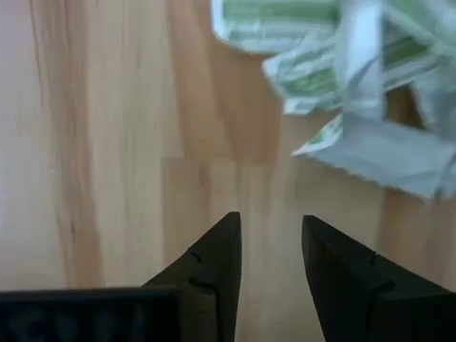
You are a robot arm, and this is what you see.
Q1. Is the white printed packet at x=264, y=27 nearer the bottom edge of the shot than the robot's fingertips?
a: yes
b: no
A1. b: no

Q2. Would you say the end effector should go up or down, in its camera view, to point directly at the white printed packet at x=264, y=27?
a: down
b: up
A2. b: up

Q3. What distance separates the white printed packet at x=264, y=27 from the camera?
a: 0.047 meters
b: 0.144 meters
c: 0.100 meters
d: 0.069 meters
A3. c: 0.100 meters

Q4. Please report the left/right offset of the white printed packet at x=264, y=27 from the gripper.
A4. left 0.004 meters

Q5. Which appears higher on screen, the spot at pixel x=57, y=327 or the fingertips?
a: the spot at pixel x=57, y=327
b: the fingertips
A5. b: the fingertips

